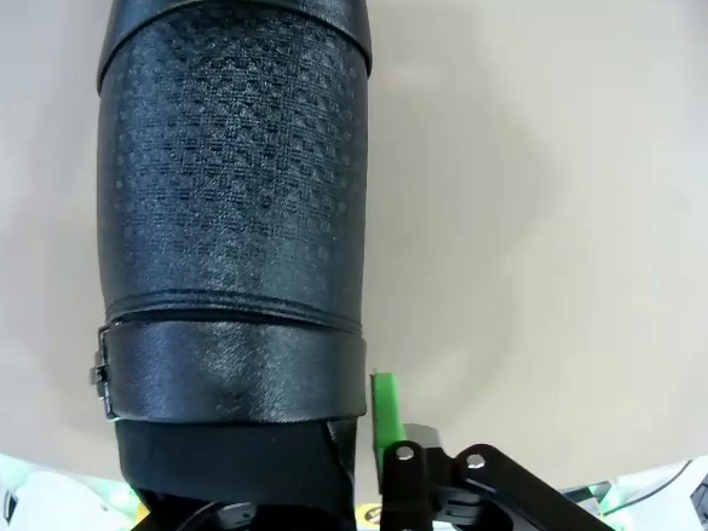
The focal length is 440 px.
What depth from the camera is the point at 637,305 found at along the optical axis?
0.19 meters

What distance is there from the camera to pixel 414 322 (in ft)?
0.61

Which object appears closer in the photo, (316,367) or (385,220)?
(316,367)

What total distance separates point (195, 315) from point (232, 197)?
0.96 inches

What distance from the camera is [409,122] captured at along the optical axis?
0.493ft

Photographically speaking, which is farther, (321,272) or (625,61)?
(625,61)

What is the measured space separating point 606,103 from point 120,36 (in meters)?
0.17

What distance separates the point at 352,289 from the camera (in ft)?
0.34

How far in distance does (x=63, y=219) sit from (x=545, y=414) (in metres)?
0.26

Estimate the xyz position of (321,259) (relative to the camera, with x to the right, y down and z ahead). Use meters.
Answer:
(-0.007, -0.001, 0.096)

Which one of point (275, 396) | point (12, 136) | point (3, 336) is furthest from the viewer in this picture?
point (3, 336)

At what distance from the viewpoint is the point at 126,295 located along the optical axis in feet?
0.28

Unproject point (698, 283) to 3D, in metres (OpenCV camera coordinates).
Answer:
(0.189, 0.008, 0.189)

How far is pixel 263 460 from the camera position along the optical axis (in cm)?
8.2

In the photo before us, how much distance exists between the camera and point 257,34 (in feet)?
0.28

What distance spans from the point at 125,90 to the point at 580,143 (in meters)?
0.16

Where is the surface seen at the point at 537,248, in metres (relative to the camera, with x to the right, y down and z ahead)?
(0.077, -0.008, 0.174)

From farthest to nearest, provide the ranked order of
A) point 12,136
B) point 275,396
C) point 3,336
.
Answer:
1. point 3,336
2. point 12,136
3. point 275,396

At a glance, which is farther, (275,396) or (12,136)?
(12,136)

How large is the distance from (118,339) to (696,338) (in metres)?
0.28

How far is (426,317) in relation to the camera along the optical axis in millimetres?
185

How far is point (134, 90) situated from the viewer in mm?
85

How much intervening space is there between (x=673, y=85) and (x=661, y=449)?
0.25m
